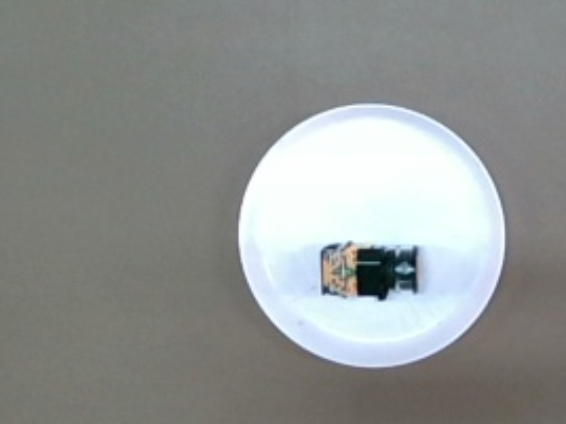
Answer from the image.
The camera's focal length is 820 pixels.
Input: I want to know how far the surface at (387, 74) is from the camera.
[A] 9.3 inches
[B] 14.5 inches
[C] 22.6 inches
Output: C
Input: Camera distance of the surface at (347, 296)?
[A] 41.9 inches
[B] 22.5 inches
Output: B
Input: From the camera, how far is the surface at (467, 13)?
[A] 21.9 inches
[B] 37.5 inches
Output: A
Input: distance from camera to the surface at (486, 62)?
[A] 64.0 inches
[B] 37.5 inches
[C] 22.0 inches
Output: C
Input: If you stretched a string from the surface at (210, 254) straight to the surface at (387, 74), how long would it be?
[A] 2.6 inches
[B] 7.1 inches
[C] 4.3 inches
[D] 11.8 inches
Output: B
